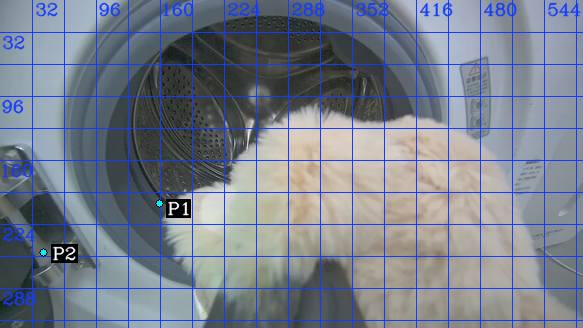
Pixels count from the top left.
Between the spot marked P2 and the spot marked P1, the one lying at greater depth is the spot marked P1.
